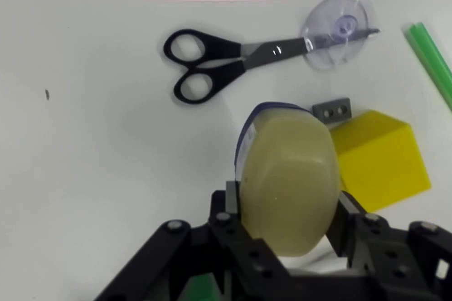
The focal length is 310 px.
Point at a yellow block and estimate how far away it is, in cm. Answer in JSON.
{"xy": [382, 170], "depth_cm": 19.4}
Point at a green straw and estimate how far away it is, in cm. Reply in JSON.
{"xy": [416, 34], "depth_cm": 20.9}
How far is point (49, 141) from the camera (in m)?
0.245
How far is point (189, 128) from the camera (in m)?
0.239
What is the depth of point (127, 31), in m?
0.216
